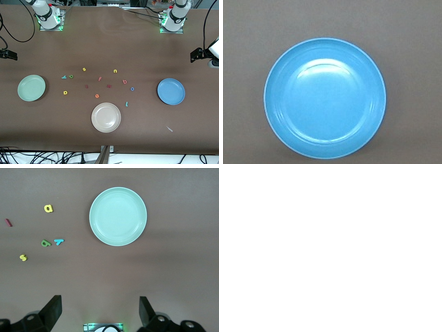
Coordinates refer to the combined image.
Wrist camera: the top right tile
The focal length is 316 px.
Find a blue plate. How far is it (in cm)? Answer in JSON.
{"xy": [326, 98], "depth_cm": 52.7}
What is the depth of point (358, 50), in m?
0.494
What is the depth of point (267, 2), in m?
0.508
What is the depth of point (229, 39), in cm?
51.6
